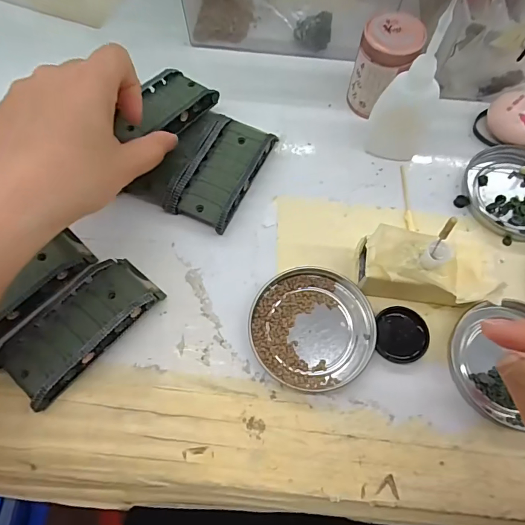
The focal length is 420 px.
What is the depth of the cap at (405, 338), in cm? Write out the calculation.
Edges: (402, 306), (402, 364)
True span ≈ 3.7 cm
Span in pixels = 364 - 306 = 58 px
Depth = focal length · true span / span in pixels = 420 · 3.7 / 58 = 26.8 cm
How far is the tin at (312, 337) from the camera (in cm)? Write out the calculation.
Edges: (248, 329), (376, 329)
True span ≈ 8.3 cm
Span in pixels = 376 - 248 = 128 px
Depth = focal length · true span / span in pixels = 420 · 8.3 / 128 = 27.2 cm
